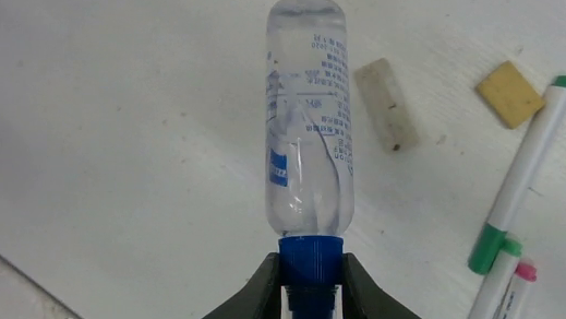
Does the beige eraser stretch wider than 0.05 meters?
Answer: Nope
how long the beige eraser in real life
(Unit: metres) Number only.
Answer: 0.053
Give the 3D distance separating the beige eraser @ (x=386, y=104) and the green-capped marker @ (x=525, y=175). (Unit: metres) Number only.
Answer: 0.091
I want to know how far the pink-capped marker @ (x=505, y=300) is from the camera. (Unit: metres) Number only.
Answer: 0.261
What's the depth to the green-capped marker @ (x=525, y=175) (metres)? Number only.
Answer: 0.249
